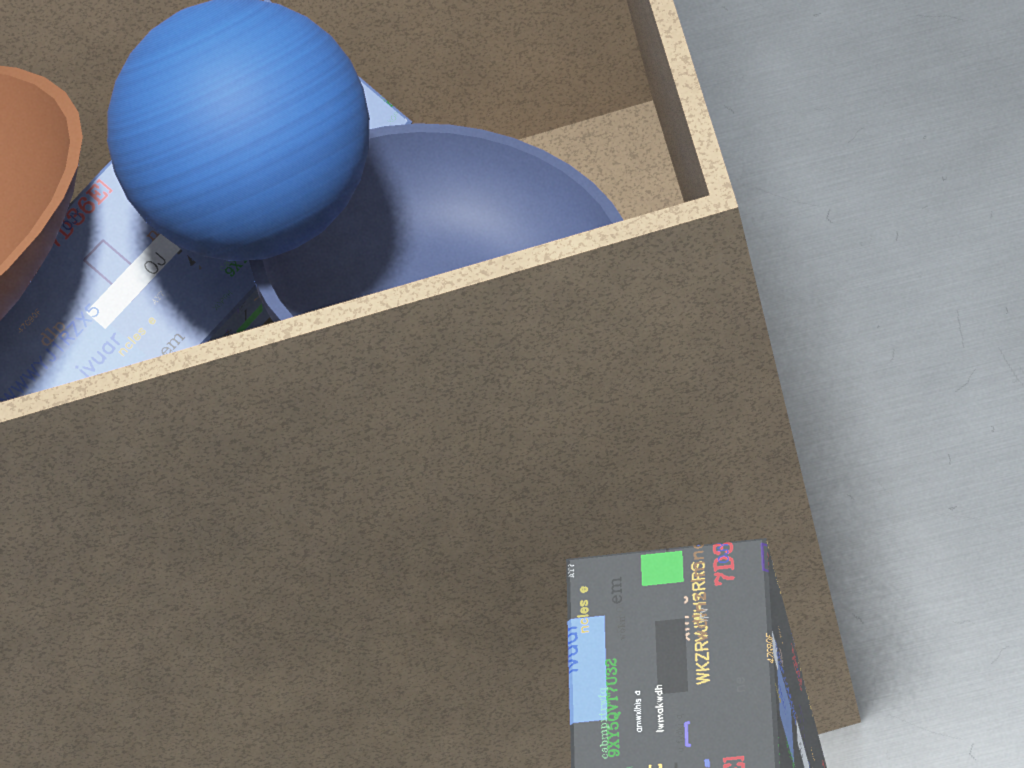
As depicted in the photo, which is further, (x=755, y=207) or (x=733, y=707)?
(x=755, y=207)

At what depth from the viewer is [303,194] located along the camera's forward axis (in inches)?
29.21

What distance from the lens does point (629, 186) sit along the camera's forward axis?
937 millimetres

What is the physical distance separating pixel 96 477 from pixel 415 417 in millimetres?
64

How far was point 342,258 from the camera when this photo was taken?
2.634 feet

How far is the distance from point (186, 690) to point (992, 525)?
0.217 meters

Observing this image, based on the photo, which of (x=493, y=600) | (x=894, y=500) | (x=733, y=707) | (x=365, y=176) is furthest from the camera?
(x=894, y=500)

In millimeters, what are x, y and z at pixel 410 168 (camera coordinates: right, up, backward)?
(-23, 50, -812)

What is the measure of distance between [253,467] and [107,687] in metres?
0.083

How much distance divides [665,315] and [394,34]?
240 millimetres

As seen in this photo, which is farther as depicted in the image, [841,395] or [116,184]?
[841,395]

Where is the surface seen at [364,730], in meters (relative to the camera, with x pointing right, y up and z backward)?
(-0.033, -0.078, -0.795)

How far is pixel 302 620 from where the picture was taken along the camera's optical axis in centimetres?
75.0

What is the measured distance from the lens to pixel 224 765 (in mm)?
795

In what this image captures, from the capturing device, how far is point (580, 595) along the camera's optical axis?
0.653 m

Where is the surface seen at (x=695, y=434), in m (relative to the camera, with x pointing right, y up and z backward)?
(0.038, -0.010, -0.723)

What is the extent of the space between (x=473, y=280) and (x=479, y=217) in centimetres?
15.1

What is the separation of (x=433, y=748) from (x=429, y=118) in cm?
20.0

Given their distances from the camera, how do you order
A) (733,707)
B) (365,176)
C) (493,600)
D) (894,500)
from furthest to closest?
(894,500)
(365,176)
(493,600)
(733,707)

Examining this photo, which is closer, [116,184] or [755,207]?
[116,184]

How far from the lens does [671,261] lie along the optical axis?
0.671 meters

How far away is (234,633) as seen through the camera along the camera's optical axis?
2.457ft

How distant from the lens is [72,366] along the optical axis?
79.6cm
